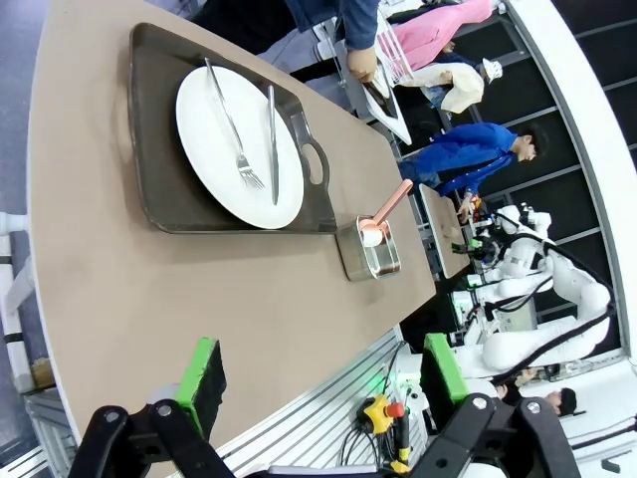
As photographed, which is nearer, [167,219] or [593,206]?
[167,219]

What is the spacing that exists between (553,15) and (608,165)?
216.8 cm

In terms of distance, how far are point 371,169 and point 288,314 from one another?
618 mm

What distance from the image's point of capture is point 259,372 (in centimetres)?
41.1

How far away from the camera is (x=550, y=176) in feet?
12.835

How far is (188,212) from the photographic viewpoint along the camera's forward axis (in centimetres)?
39.2

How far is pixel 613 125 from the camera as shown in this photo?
10.637ft

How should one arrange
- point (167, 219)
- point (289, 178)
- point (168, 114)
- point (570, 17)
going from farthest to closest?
1. point (570, 17)
2. point (289, 178)
3. point (168, 114)
4. point (167, 219)

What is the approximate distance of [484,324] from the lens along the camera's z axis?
2540 mm

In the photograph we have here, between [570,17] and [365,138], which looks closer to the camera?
[365,138]

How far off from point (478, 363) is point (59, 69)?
1152 mm

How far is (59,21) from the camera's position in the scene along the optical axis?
27.5 centimetres

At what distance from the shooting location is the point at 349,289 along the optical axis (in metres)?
0.670

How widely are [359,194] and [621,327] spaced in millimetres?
4748

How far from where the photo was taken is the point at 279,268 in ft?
1.670

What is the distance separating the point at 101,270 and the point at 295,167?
37.1 cm

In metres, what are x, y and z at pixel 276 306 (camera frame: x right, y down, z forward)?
(-0.056, 0.083, 0.479)

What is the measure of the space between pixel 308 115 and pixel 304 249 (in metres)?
0.334

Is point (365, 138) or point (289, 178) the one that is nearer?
point (289, 178)

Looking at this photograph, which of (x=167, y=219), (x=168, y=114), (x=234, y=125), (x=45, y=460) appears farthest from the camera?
(x=45, y=460)

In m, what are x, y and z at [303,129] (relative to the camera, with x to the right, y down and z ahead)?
(-0.028, -0.215, 0.657)

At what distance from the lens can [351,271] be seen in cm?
66.4

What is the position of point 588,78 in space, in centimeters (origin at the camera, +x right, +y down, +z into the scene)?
(346.2, -212.4, 333.4)
